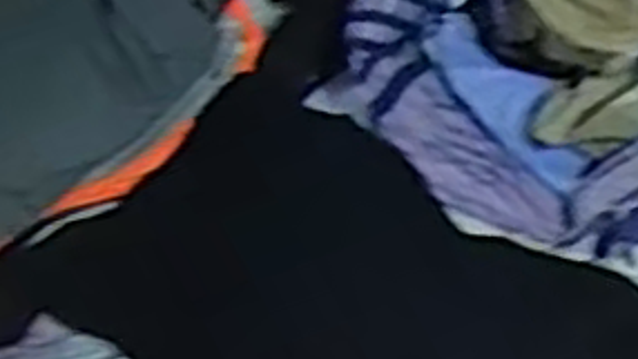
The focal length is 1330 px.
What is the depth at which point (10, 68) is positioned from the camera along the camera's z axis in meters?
1.074

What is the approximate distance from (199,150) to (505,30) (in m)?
0.252

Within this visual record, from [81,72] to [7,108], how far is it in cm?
6.6

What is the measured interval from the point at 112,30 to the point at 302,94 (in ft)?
0.580

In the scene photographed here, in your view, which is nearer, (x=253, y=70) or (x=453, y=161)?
(x=453, y=161)

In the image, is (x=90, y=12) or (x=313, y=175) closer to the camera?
(x=313, y=175)

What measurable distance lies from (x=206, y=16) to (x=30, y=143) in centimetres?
17.1

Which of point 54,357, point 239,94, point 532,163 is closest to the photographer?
point 54,357

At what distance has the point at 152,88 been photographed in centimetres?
101.5

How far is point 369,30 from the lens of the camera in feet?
3.094

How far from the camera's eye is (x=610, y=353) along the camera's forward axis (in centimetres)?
74.0

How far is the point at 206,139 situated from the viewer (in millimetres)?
1027

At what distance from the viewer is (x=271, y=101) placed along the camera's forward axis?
1.005 metres

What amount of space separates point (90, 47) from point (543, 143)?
0.370m

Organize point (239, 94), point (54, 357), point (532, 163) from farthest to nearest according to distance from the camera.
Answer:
point (239, 94) > point (532, 163) > point (54, 357)

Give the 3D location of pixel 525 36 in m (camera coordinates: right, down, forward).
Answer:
(0.146, -0.101, 0.947)

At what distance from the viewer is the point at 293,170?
3.244ft

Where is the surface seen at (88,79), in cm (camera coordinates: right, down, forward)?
(-18.1, -7.9, 103.5)

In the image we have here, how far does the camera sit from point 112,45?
1.041m

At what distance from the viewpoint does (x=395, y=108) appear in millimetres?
930

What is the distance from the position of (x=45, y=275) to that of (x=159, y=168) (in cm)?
12.1

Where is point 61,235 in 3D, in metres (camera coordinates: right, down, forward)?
(-0.201, 0.044, 1.029)
